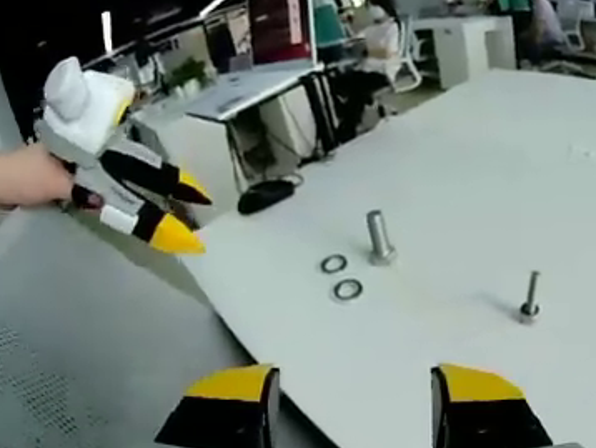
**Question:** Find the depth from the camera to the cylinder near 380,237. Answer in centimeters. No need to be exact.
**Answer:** 39 cm

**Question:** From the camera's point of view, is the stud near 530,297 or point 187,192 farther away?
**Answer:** Point 187,192

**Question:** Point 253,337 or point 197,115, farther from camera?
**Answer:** Point 197,115

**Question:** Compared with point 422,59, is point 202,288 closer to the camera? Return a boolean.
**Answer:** True

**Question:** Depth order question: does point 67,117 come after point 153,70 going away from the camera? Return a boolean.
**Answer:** False

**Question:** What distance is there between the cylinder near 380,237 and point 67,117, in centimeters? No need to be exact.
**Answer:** 34 cm

